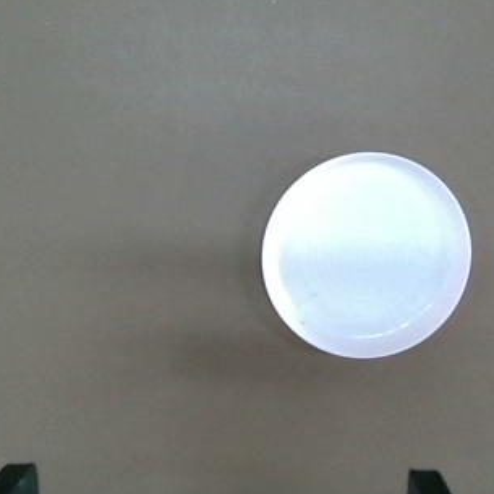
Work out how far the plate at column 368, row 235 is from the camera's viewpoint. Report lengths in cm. It's roughly 56.5 centimetres from the lens.
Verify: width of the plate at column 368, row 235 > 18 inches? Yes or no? no
